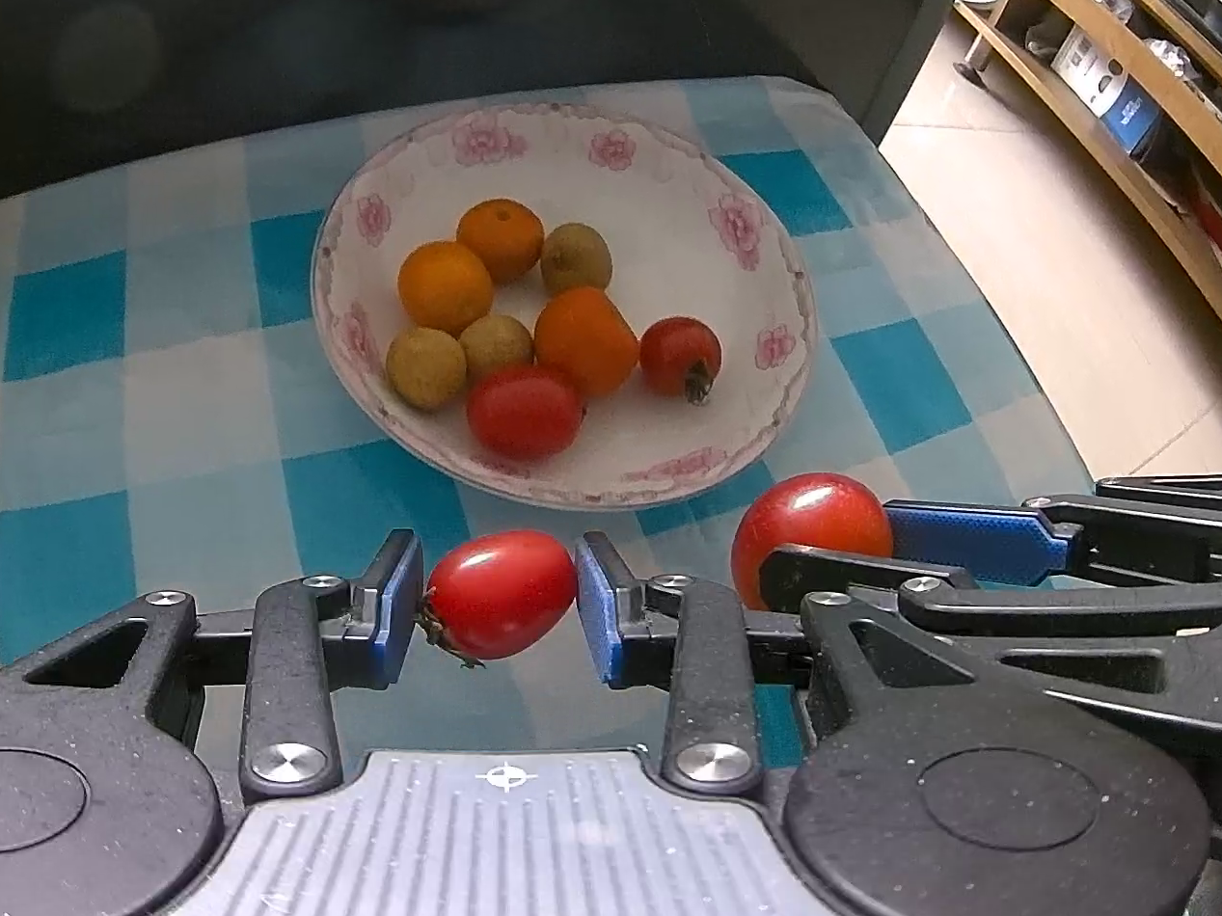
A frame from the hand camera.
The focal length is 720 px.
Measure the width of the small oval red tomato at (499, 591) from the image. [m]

0.033m

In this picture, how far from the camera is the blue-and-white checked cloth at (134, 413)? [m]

0.239m

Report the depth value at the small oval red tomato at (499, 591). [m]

0.137m

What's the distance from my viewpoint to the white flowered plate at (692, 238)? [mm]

292mm

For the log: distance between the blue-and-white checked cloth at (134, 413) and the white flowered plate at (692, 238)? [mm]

232mm

